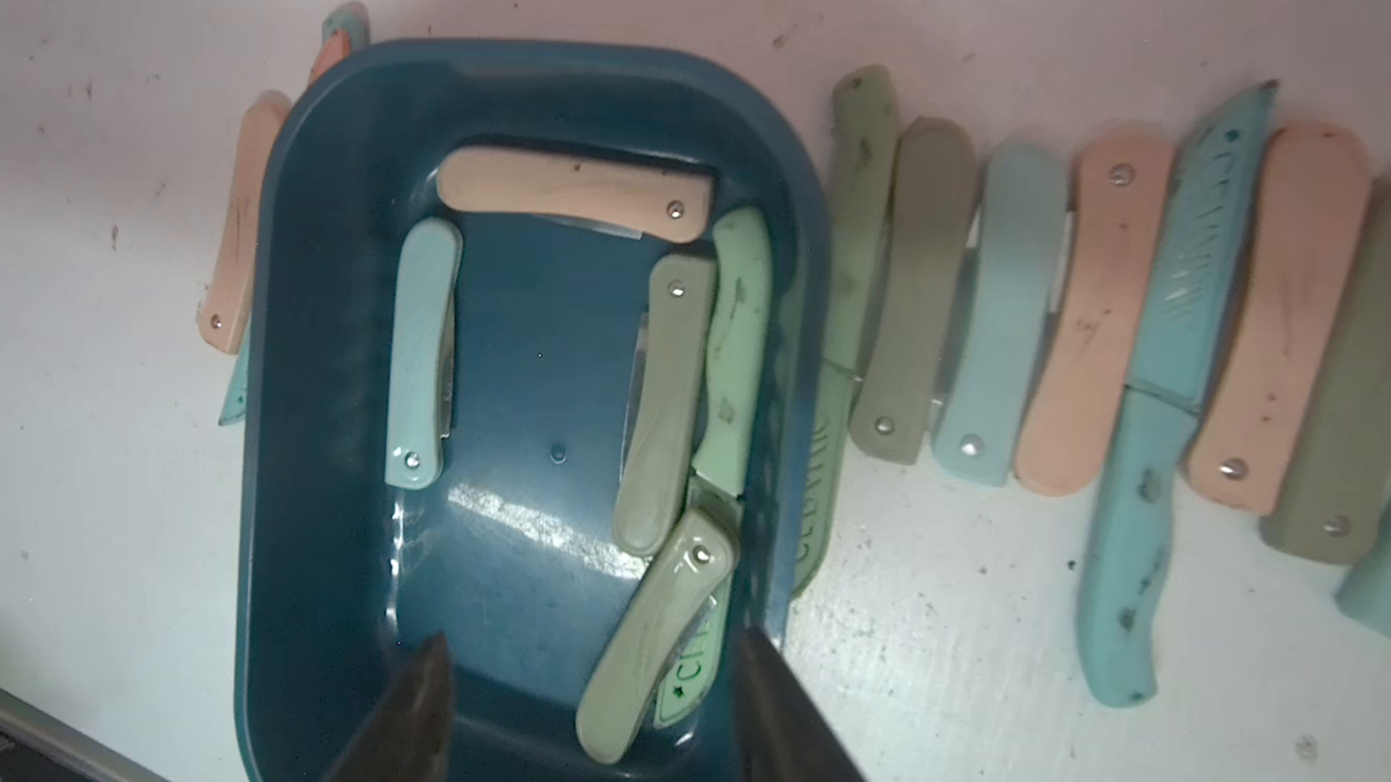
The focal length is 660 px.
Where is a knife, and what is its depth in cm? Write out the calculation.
Location: (1207, 213)
Edges: (1104, 703), (1224, 105)
Span in the image = sqrt((1224 - 1104)^2 + (703 - 105)^2) = 610 px
Actual span ≈ 16.8 cm
Distance from the camera = focal length * actual span / span in the image = 660 * 16.8 / 610 = 18.2 cm
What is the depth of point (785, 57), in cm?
22.2
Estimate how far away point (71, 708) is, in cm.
32.8
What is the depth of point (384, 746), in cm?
7.3
